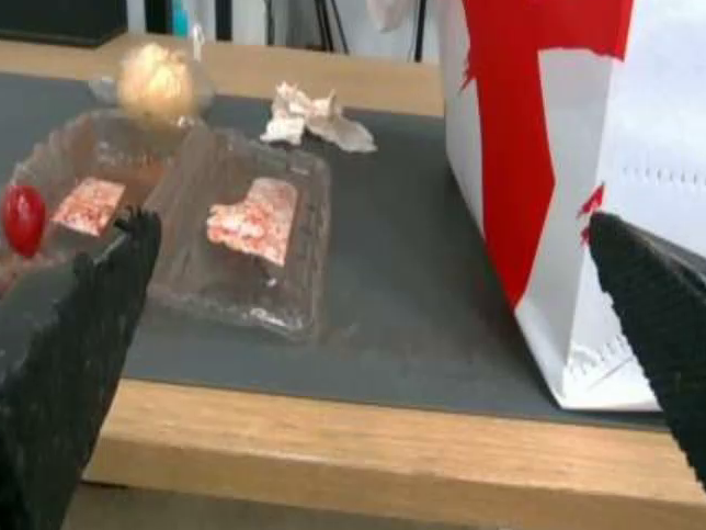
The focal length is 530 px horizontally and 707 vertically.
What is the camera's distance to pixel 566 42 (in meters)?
0.240

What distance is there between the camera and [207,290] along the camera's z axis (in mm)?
308

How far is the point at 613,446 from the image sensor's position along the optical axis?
10.54 inches

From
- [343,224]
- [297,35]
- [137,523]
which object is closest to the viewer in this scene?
[343,224]

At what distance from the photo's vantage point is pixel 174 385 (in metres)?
0.264

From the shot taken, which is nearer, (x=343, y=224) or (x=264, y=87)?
(x=343, y=224)

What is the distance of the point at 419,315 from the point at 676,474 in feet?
0.466

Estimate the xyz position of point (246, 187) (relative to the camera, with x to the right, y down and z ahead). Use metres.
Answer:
(-0.083, -0.046, 0.411)

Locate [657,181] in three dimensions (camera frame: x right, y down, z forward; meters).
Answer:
(0.137, -0.028, 0.241)

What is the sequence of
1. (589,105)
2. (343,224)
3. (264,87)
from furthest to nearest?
(264,87)
(343,224)
(589,105)

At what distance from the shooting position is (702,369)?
3.60 inches

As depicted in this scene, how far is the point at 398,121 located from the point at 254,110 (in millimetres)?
159

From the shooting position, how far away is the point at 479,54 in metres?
0.289

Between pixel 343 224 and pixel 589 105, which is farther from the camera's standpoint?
pixel 343 224

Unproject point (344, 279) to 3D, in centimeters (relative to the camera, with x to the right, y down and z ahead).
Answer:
(-0.6, 0.6, 34.6)

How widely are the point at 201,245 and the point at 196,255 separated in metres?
0.023

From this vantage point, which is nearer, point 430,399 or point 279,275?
point 430,399

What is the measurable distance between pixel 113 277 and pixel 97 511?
1.205 metres

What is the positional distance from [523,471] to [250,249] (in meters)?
0.178

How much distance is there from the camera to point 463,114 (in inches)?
12.73

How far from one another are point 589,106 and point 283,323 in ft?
0.577

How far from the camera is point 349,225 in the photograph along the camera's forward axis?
400 mm

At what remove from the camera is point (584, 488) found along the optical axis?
24.9 cm
